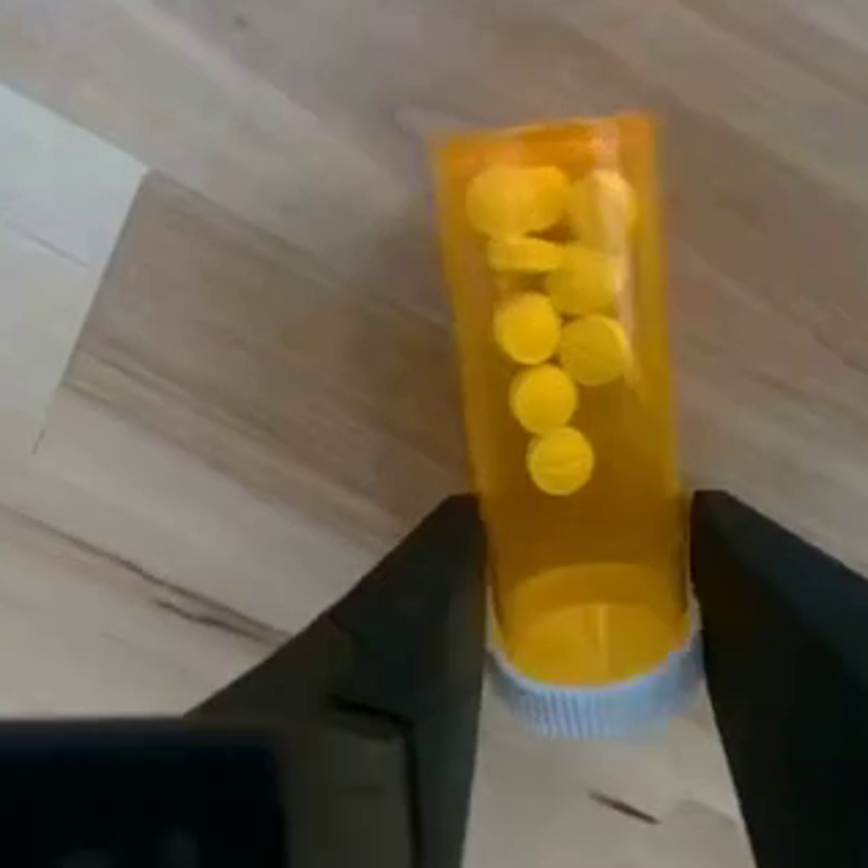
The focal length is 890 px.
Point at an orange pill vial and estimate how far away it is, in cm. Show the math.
Location: (551, 242)
Opposite edges: (541, 123), (600, 736)
Apparent span = sqrt((600 - 541)^2 + (736 - 123)^2) = 616 px
Actual span ≈ 6.7 cm
Distance from the camera = focal length * actual span / apparent span = 890 * 6.7 / 616 = 9.7 cm
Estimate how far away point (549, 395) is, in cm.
9.5
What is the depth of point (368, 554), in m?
0.120
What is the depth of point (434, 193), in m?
0.104
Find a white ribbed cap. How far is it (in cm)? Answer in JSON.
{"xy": [622, 707], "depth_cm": 9.8}
